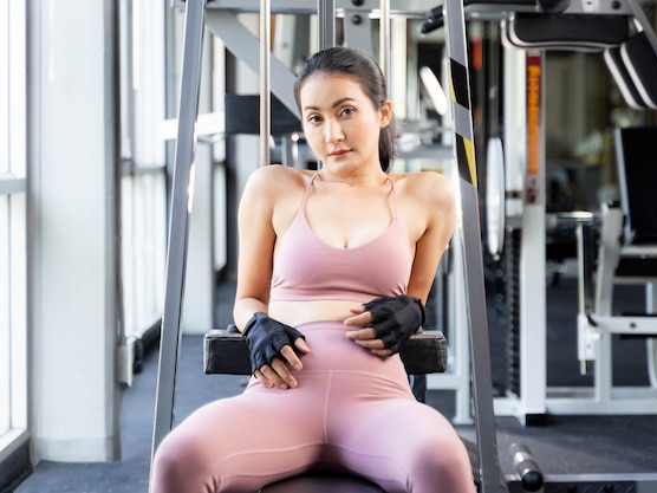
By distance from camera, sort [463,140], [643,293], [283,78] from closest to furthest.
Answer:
[463,140]
[283,78]
[643,293]

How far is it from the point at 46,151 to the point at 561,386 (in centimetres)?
266

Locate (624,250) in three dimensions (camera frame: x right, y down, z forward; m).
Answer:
(1.14, 0.01, 3.91)

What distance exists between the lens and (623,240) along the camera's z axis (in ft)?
12.8

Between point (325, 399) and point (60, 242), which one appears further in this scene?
point (60, 242)

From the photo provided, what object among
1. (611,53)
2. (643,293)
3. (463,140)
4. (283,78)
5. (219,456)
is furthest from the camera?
(643,293)

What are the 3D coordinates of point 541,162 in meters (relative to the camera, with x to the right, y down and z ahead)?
(0.80, -0.32, 3.83)

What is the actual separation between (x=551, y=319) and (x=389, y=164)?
5083mm

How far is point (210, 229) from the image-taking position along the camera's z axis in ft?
19.6

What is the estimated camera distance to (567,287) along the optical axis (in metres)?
8.54

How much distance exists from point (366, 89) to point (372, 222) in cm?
24

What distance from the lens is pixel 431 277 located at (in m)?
1.81

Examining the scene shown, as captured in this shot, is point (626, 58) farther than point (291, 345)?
Yes

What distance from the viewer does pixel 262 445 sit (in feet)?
4.90

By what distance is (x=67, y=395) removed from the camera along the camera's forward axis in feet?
10.5

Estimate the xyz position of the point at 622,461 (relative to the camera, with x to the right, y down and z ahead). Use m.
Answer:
(0.98, 0.72, 3.38)

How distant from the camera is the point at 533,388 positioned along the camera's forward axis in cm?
390

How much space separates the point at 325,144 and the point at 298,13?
58.1 inches

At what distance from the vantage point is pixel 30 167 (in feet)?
10.4

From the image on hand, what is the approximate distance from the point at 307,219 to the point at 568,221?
2550 mm

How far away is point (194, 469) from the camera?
4.60ft

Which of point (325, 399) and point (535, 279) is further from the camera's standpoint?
point (535, 279)

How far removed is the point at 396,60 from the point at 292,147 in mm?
813
